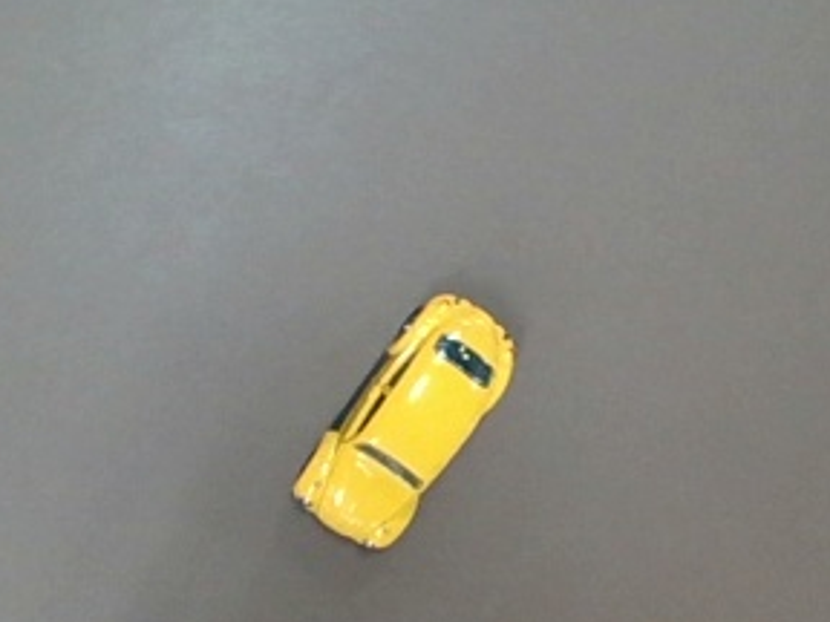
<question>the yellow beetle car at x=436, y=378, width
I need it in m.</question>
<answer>It's about 0.046 m across.</answer>
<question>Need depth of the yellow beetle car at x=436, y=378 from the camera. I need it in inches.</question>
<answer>Around 17.4 in.</answer>
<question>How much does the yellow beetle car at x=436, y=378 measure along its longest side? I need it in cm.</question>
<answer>Around 10.8 cm long.</answer>
